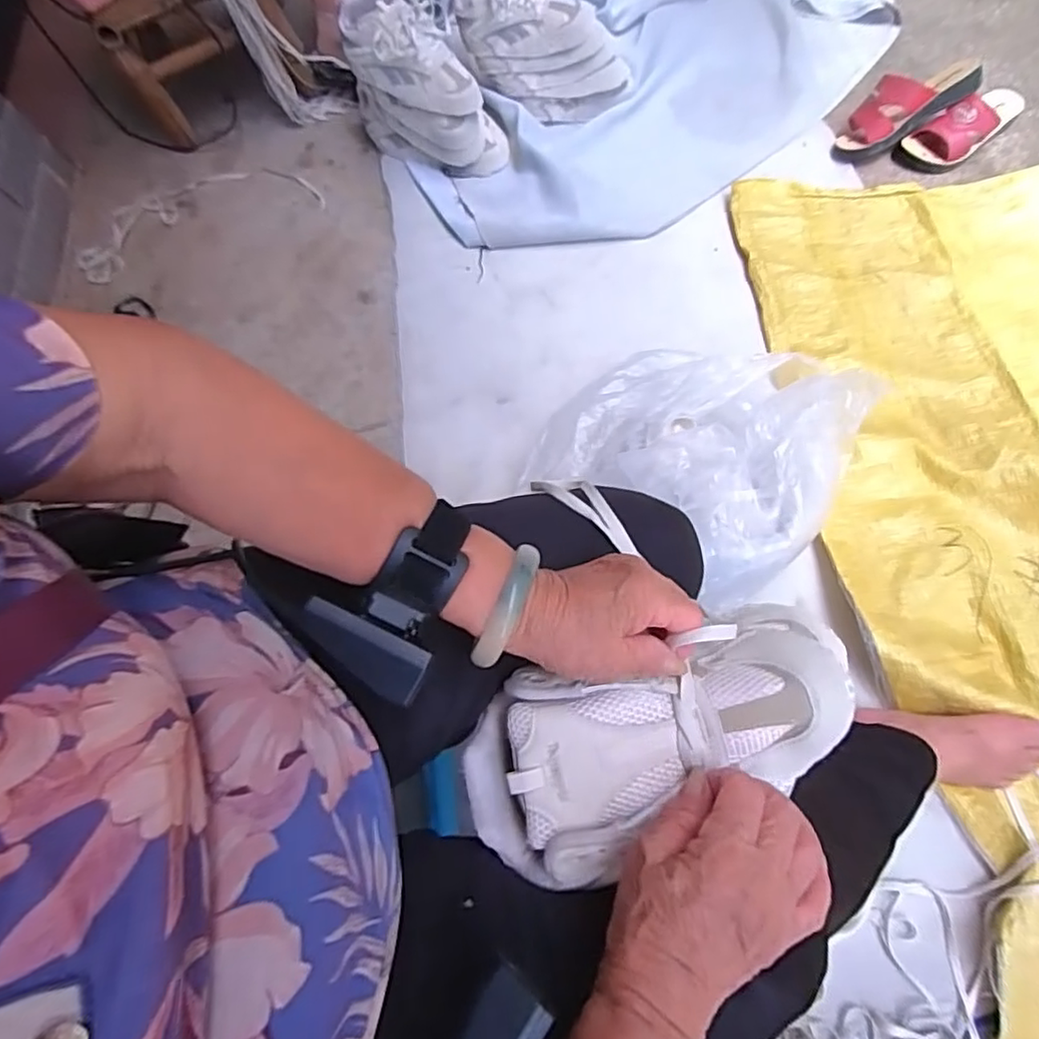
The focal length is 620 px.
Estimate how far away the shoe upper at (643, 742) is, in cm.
35.8
